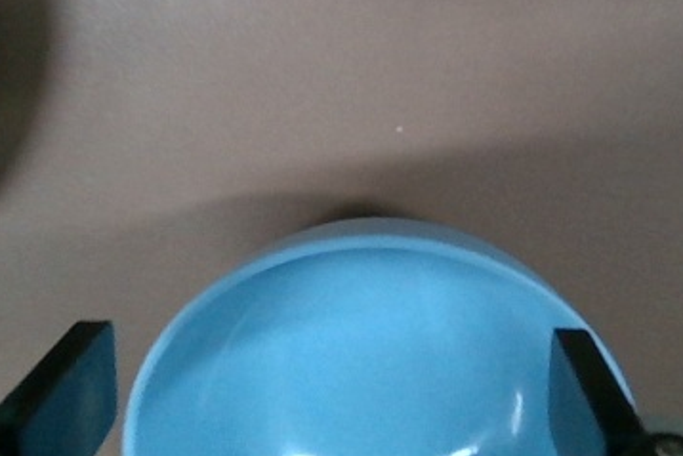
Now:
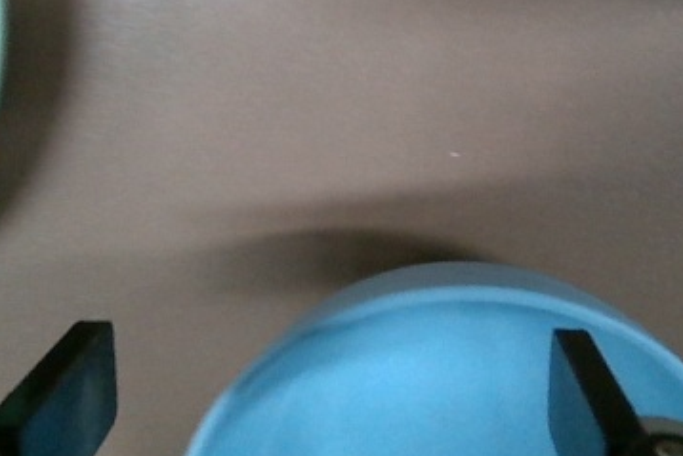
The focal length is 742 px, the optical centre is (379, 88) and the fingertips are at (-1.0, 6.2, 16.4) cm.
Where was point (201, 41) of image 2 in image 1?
[168, 30]
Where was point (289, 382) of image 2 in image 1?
[229, 324]
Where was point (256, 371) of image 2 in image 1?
[196, 313]
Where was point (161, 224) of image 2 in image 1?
[138, 196]
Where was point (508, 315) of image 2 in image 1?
[430, 264]
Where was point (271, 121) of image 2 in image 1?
[235, 101]
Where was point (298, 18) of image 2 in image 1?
[255, 8]
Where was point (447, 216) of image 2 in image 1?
[395, 183]
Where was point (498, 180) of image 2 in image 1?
[440, 150]
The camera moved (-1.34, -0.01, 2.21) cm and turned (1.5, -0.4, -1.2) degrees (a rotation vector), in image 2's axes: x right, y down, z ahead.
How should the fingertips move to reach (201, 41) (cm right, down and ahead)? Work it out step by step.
Same point in image 1: (168, 30)
Lens distortion: small
Without the rotation = (168, 30) rotated by (-1.5, 0.4, 1.2) degrees = (175, 45)
Shift in x = 175 - 201 = -26 px
Pixels from centre = 175 - 379 = -204 px
Depth = (focal length × move right - pixels from centre × move ahead) / shift = (742 × (-1.34) - (-204) × 2.21) / (-26) = (-994.28 - (-450.84)) / (-26) = -543.44 / (-26) = 20.9 cm
Right of the camera = (x - centre x) × depth / focal length = (201 - 379) × 20.9 / 742 = -5.0 cm
Down from the camera = (y - centre y) × depth / focal length = (41 - 88) × 20.9 / 742 = -1.3 cm
Offset = (right, down, depth) - fingertips = (-5.0, -1.3, 20.9) - (-1.0, 6.2, 16.4) = (-4.0, -7.5, 4.5) cm
Would closing now pinch that exact spot? no
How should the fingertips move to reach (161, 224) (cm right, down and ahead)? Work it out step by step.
Same point in image 1: (138, 196)
Lens distortion: small
Without the rotation = (138, 196) rotated by (-1.5, 0.4, 1.2) degrees = (140, 211)
Shift in x = 140 - 161 = -21 px
Pixels from centre = 140 - 379 = -239 px
Depth = (focal length × move right - pixels from centre × move ahead) / shift = (742 × (-1.34) - (-239) × 2.21) / (-21) = (-994.28 - (-528.19)) / (-21) = -466.09 / (-21) = 22.2 cm
Right of the camera = (x - centre x) × depth / focal length = (161 - 379) × 22.2 / 742 = -6.5 cm
Down from the camera = (y - centre y) × depth / focal length = (224 - 88) × 22.2 / 742 = 4.1 cm
Offset = (right, down, depth) - fingertips = (-6.5, 4.1, 22.2) - (-1.0, 6.2, 16.4) = (-5.5, -2.1, 5.8) cm
Would closing now pinch that exact spot? no
